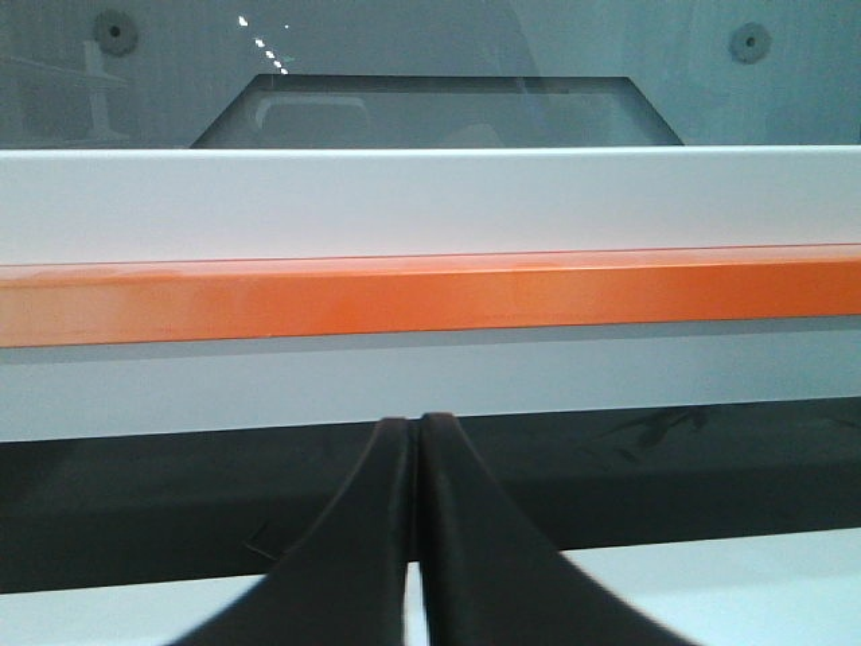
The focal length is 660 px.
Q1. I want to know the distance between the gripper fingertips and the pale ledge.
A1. 194 millimetres.

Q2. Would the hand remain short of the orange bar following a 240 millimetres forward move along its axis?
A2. Nope.

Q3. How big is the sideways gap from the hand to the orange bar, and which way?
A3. Right: 7 millimetres.

